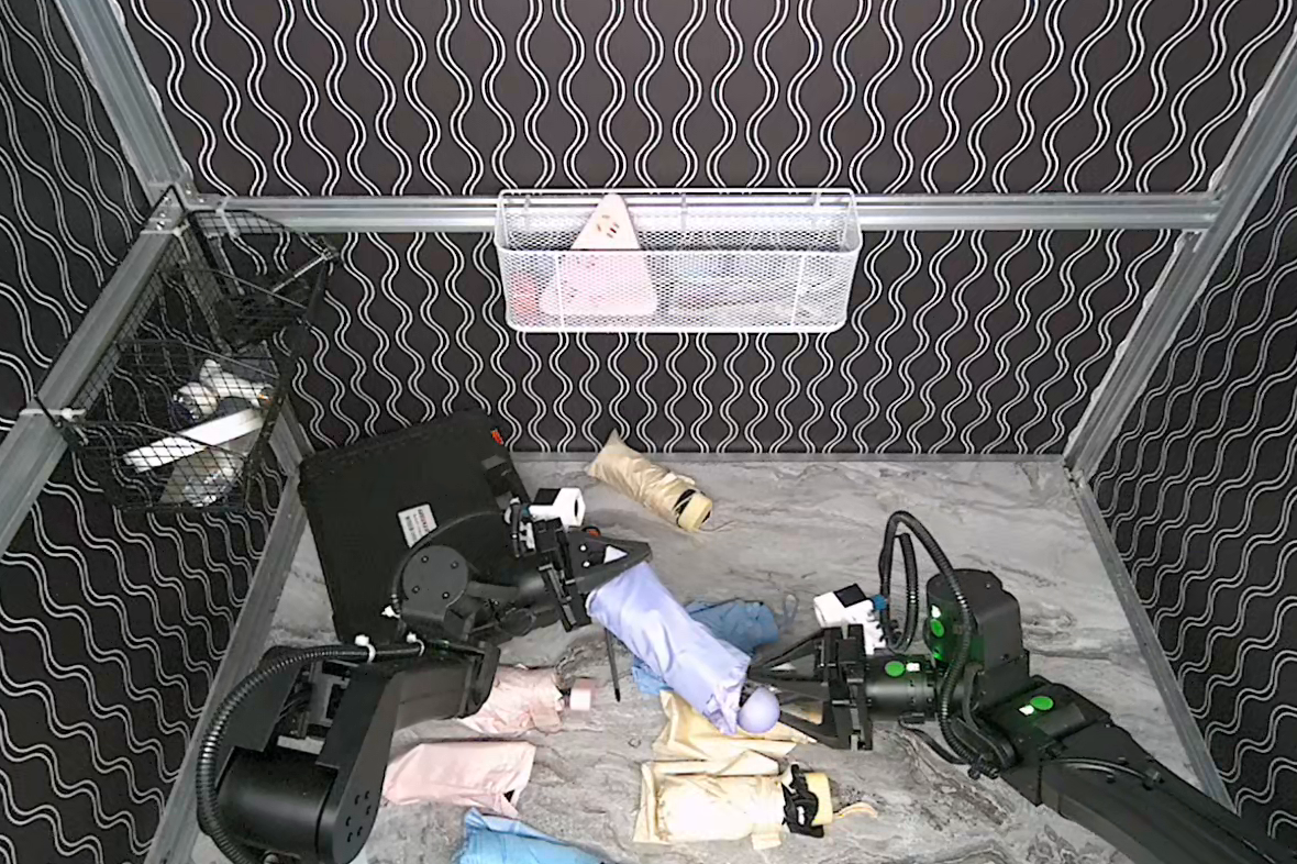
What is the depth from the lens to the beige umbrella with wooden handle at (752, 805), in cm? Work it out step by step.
Physical span ≈ 25.1 cm
Edges: (636, 805), (869, 805)
Apparent span = 869 - 636 = 233 px
Focal length ≈ 820 px
Distance = focal length × physical span / apparent span = 820 × 25.1 / 233 = 88.3 cm
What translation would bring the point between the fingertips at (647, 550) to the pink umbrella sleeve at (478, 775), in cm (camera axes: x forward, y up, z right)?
8.5, -24.0, -18.0
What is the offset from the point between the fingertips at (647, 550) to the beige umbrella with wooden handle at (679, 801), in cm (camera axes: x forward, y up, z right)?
6.9, -26.3, 3.3
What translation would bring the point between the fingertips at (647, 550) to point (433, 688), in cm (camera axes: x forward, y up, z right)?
-12.6, -11.1, -17.3
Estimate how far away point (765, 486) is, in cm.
119.6
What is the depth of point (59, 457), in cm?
71.9
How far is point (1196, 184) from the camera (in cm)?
94.5
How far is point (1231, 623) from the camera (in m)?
0.939
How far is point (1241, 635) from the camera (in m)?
0.929
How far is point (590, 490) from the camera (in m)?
1.190
